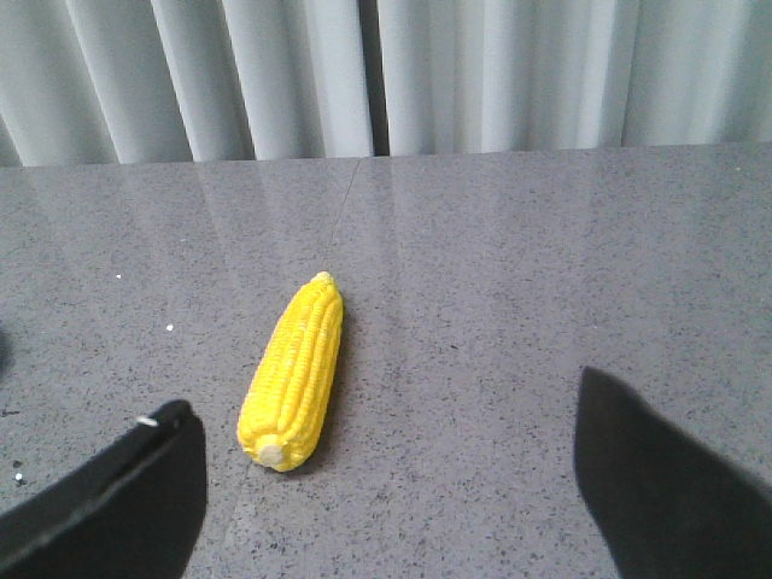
[request] How far does the corn near <296, 368> sit from the gripper fingertips? (Unit: cm) Leave out the unit.
[reply] 26
